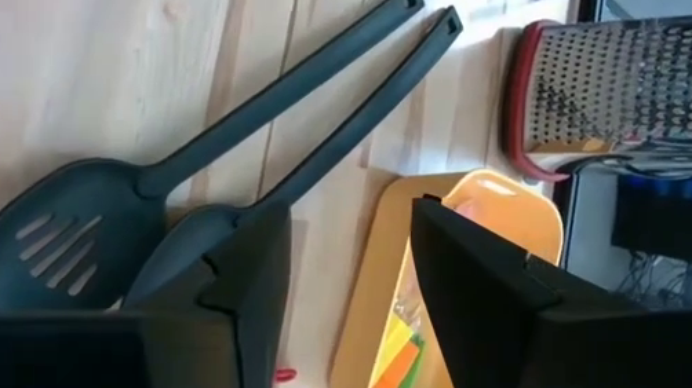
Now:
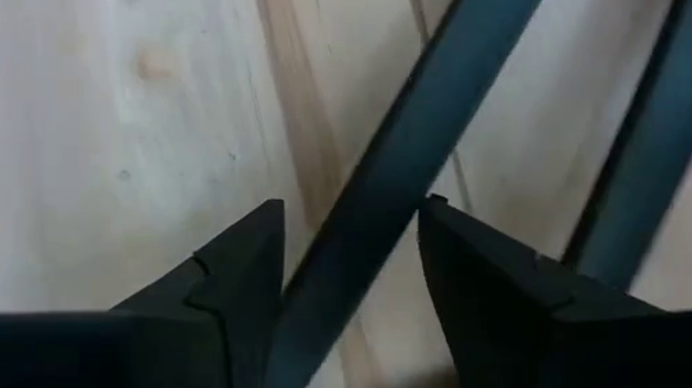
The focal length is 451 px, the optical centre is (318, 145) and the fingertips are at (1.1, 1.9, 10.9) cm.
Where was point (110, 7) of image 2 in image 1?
out of view
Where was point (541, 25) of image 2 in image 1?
[326, 87]
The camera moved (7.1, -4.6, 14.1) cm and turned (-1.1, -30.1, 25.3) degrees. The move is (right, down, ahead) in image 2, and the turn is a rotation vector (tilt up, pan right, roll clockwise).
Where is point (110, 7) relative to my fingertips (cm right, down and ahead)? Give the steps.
In image 1: out of view, so can't triangulate
Estimated depth ≈ 12.4 cm
Right of the camera = (x − centre x) × depth ÷ focal length = (110 − 318) × 12.4 ÷ 451 = -5.7 cm
Down from the camera = (y − centre y) × depth ÷ focal length = (7 − 145) × 12.4 ÷ 451 = -3.8 cm
Offset = (right, down, depth) − fingertips = (-5.7, -3.8, 12.4) − (1.1, 1.9, 10.9) = (-6.8, -5.7, 1.5) cm
If I closed now, would that point be between the fingertips? no
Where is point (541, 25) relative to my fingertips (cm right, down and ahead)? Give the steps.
In image 1: (326, 87)
Lens distortion: small, but the parallax is too slight for a reliable depth
Estimated depth ≈ 13.1 cm
Right of the camera = (x − centre x) × depth ÷ focal length = (541 − 318) × 13.1 ÷ 451 = 6.5 cm
Down from the camera = (y − centre y) × depth ÷ focal length = (25 − 145) × 13.1 ÷ 451 = -3.5 cm
Offset = (right, down, depth) − fingertips = (6.5, -3.5, 13.1) − (1.1, 1.9, 10.9) = (5.4, -5.4, 2.2) cm
If I closed now, would that point be between the fingertips? no
